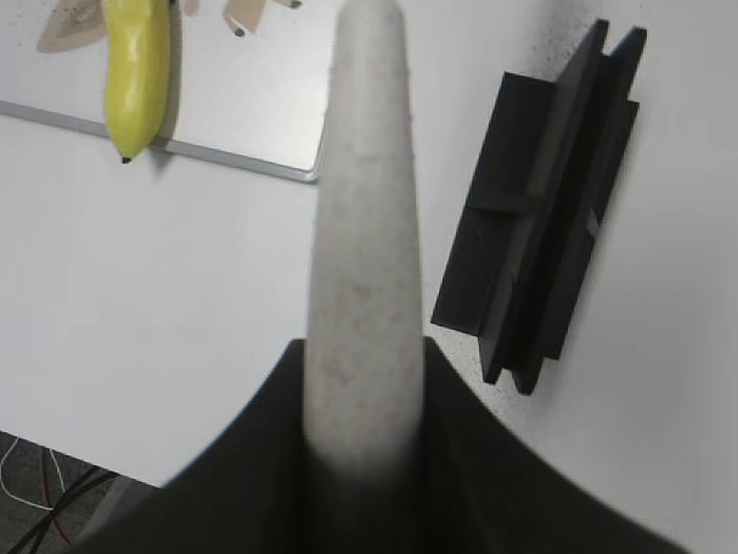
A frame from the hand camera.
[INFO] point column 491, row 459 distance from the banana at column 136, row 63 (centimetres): 34.4
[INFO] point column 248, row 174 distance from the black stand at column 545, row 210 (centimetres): 21.3
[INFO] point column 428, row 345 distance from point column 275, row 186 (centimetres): 28.5
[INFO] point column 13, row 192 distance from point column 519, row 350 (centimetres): 35.6
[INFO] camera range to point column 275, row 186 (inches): 15.0
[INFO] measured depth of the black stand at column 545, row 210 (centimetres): 23.2
